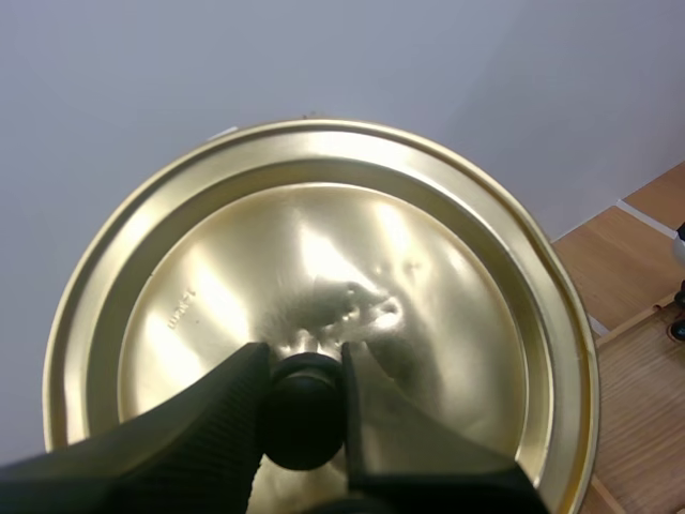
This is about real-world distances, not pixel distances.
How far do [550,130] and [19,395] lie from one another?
1.945 feet

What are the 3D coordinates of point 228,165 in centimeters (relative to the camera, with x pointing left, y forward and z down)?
(4.3, 14.6, -3.2)

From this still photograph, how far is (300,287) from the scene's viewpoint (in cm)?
14.6

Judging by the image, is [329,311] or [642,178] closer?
[329,311]

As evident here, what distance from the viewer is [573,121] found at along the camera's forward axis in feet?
1.508

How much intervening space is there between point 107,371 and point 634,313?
1.782 ft

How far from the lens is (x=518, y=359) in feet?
0.472

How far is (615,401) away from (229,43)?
0.487 meters

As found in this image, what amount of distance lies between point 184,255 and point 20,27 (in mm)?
199

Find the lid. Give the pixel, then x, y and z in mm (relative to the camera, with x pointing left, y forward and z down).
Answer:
[439,301], at (-31, 145, 16)

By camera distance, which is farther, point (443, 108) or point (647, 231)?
point (647, 231)

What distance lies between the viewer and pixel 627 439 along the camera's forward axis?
404mm

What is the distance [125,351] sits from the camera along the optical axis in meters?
0.148

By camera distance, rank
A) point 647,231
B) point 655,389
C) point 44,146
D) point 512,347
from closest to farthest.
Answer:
1. point 512,347
2. point 44,146
3. point 655,389
4. point 647,231

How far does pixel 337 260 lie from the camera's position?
0.483 ft

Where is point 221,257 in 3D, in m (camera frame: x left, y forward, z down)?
(0.046, 0.148, 0.001)

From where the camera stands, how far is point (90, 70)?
0.256 metres

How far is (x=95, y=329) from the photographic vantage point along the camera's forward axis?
141 mm
